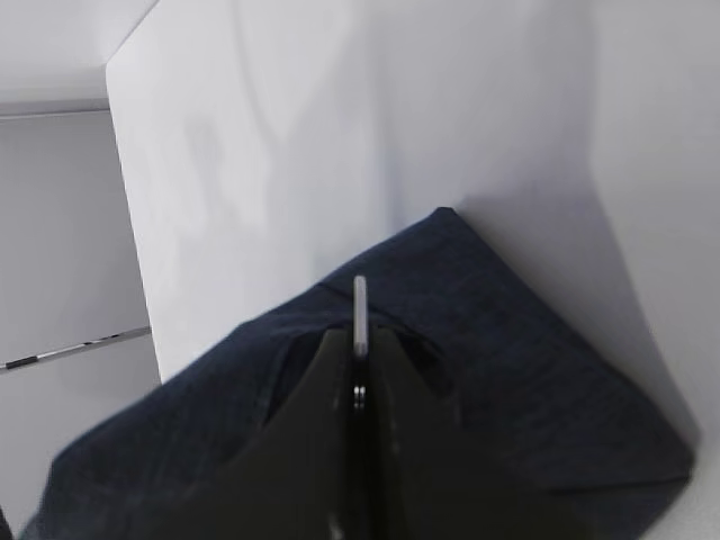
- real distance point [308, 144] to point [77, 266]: 72.7 centimetres
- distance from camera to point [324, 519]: 5.8 centimetres
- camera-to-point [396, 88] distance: 25.9 centimetres
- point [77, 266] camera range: 90.6 centimetres
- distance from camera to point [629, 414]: 18.5 centimetres
